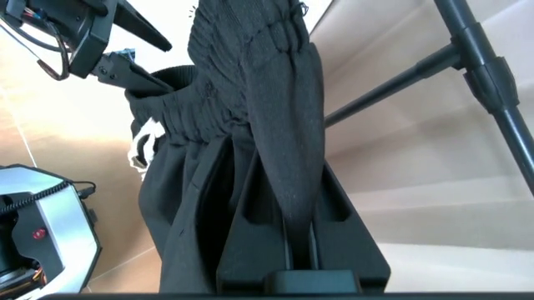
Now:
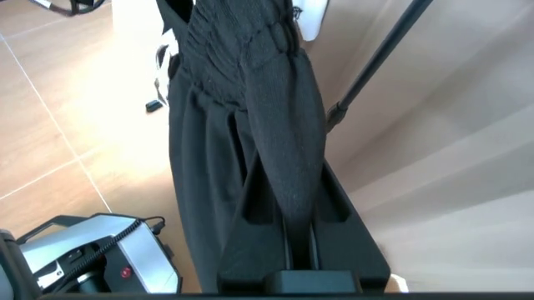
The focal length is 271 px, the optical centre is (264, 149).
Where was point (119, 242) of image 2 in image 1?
[38, 201]
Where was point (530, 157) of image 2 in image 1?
[430, 219]
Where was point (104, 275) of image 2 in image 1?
[12, 232]
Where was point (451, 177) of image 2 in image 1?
[371, 214]
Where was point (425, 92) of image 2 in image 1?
[372, 138]
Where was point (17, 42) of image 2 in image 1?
out of view
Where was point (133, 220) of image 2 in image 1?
[59, 180]
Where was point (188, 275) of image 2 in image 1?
[108, 246]
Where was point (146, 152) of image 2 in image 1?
[90, 106]
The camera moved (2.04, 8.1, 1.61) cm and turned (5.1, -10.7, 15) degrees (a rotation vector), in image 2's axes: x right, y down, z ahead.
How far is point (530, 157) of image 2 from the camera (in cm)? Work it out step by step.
In image 1: (430, 219)
Lens distortion: too large to triangulate
Depth ≈ 52.6 cm
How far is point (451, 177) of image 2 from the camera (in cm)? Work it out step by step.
In image 1: (371, 214)
Lens distortion: small
With the camera's turn undone = (371, 214) rotated by (-5.1, 10.7, -15) degrees = (457, 207)
Disparity in y = 207 - 177 = 30 px
Pixels from centre = 207 - 149 = 58 px
Depth = (focal length × move down - pixels from centre × move ahead) / disparity = (271 × 8.1 - 58 × 1.61) / 30 = (2195.1 - 93.38) / 30 = 2101.72 / 30 = 70.1 cm
